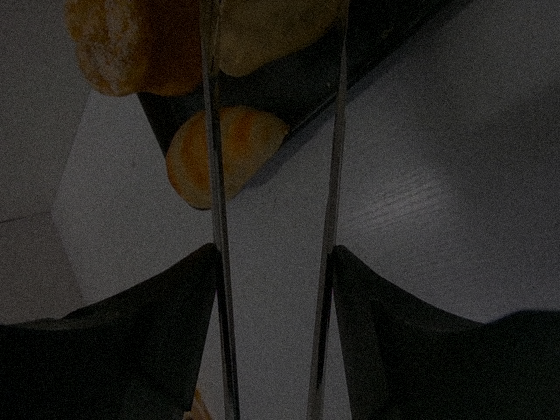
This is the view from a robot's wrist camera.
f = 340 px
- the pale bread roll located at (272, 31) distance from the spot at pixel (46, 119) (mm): 497
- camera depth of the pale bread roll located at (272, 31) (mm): 201
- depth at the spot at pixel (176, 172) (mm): 269
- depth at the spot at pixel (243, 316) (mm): 372
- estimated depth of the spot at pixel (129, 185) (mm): 501
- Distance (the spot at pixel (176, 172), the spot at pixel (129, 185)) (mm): 273
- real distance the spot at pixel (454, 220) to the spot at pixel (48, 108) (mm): 573
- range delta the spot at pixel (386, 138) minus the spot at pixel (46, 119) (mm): -319
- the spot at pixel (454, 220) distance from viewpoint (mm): 195
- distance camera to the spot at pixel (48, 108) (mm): 509
